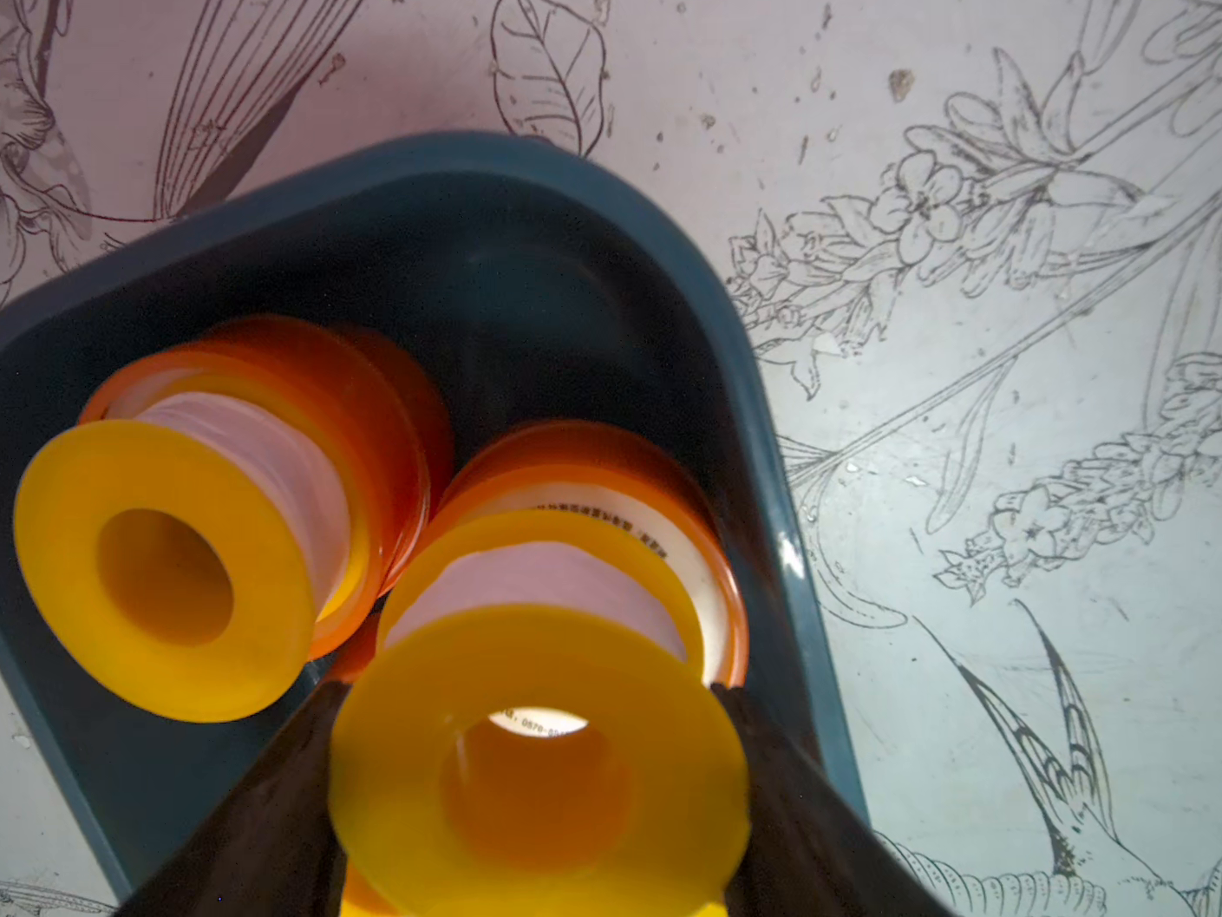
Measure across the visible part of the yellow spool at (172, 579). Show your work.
Actual span ≈ 5.9 cm
Edges: (44, 446), (282, 693)
Apparent span = √((282 − 44)² + (693 − 446)²) = 343 px
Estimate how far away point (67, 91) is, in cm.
16.6
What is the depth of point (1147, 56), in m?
0.13
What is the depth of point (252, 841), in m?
0.06
